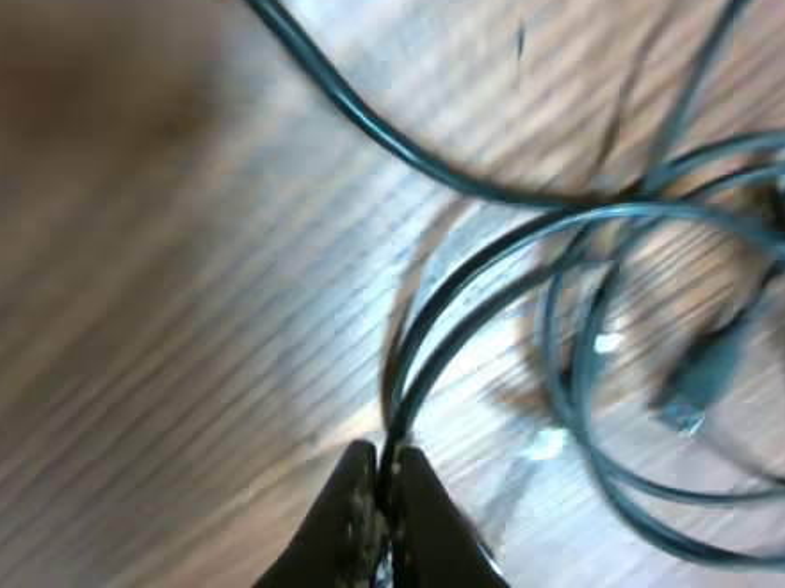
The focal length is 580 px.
Checking: how far is the small plug at (698, 382) from my camera right now? Round it. Tell me briefly.

Its depth is about 8 inches.

